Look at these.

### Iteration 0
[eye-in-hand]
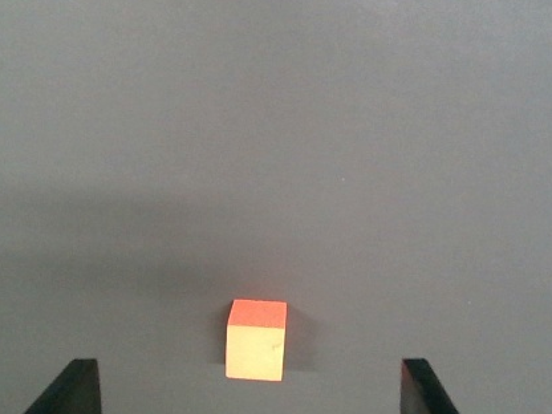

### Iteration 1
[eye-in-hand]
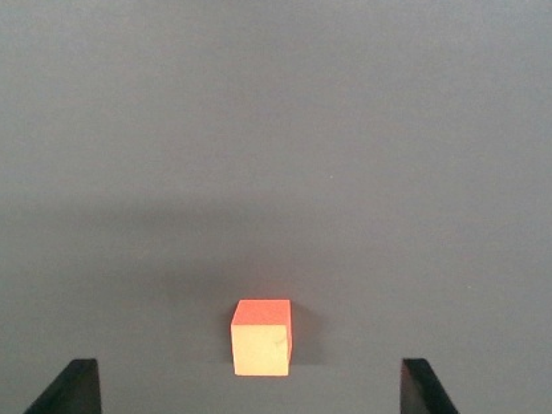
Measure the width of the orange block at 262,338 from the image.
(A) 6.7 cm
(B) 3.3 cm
(A) 6.7 cm


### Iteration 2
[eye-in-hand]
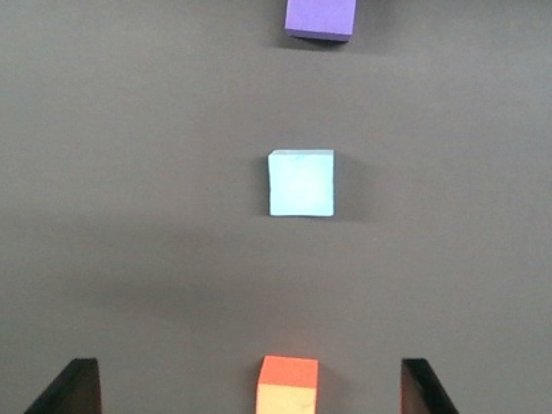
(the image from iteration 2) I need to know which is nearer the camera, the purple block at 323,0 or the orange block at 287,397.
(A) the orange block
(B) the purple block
(B) the purple block

